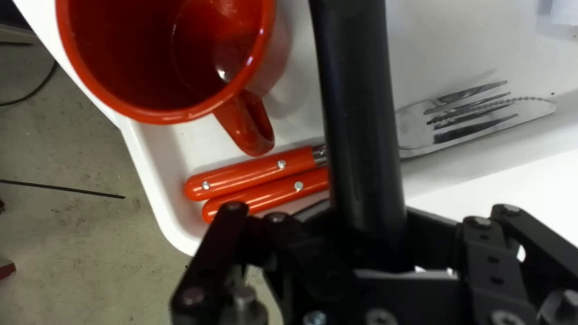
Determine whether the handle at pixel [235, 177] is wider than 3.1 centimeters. No.
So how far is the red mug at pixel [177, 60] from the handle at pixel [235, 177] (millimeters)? 84 millimeters.
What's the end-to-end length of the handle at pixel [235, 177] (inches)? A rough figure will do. 3 inches.
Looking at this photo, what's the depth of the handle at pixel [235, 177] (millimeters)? 209 millimeters.
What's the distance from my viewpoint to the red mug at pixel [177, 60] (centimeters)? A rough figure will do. 21 centimeters.
